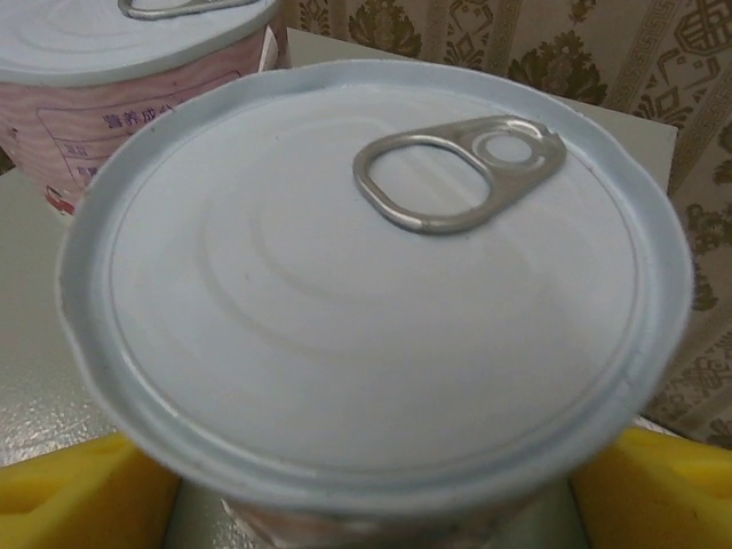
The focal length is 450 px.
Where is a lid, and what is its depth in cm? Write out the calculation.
Pixel: (311, 355)
Edge pixels: (60, 288), (690, 288)
Apparent size = 690 − 60 = 630 px
True size ≈ 8.1 cm
Depth = focal length × true size / apparent size = 450 × 8.1 / 630 = 5.8 cm
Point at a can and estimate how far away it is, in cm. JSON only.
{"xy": [89, 73], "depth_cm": 7.9}
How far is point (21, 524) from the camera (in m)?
0.06
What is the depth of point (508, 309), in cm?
6.0
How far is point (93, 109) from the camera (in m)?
0.08
